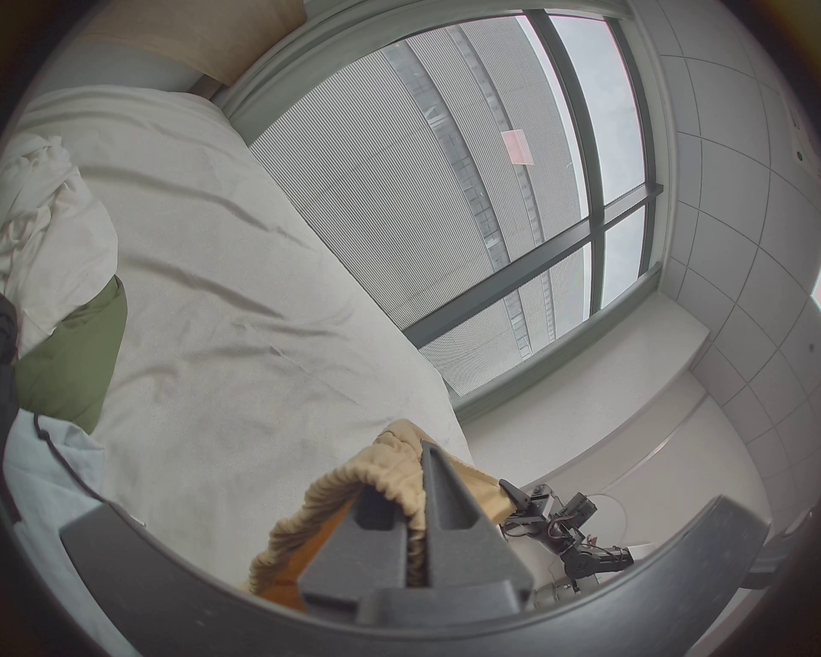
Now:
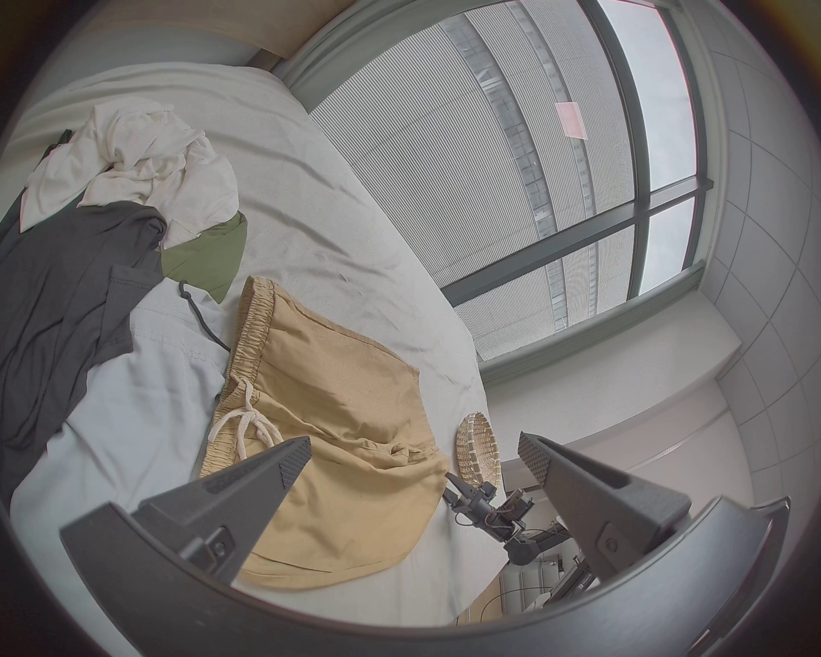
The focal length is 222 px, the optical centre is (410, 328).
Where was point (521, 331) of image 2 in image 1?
[491, 363]
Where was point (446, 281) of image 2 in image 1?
[408, 321]
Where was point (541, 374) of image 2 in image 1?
[518, 402]
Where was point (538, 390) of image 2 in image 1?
[517, 419]
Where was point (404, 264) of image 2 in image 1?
[360, 313]
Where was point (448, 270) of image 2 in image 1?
[409, 307]
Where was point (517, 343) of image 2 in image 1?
[488, 375]
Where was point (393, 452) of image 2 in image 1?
hidden
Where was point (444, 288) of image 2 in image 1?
[406, 329]
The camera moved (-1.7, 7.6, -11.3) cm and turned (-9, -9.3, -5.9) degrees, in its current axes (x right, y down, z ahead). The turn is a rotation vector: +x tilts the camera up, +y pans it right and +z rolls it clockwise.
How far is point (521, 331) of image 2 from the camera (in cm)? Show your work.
In image 1: (491, 363)
Lens distortion: small
With the camera's turn undone = (491, 363) rotated by (9, 9.3, 5.9) degrees = (530, 340)
Disparity in x = 530 - 521 = 9 px, too small to triangulate
Depth by eye: about 180.9 cm
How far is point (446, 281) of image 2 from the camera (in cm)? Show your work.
In image 1: (408, 321)
Lens distortion: small
With the camera's turn undone = (408, 321) rotated by (9, 9.3, 5.9) degrees = (447, 287)
Disparity in y = 287 - 281 = 6 px, too small to triangulate
Depth by eye: about 152.8 cm
